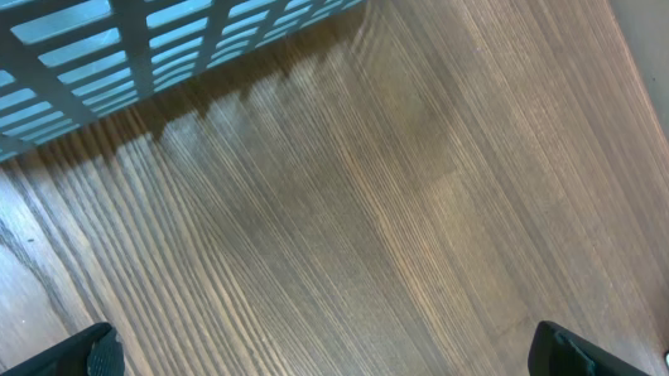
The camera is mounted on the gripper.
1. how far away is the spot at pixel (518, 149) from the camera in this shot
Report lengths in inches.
16.2 inches, roughly.
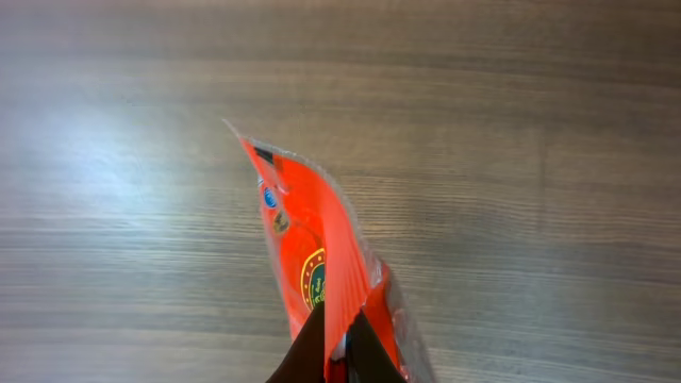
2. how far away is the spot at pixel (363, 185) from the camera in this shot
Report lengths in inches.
11.5 inches, roughly.
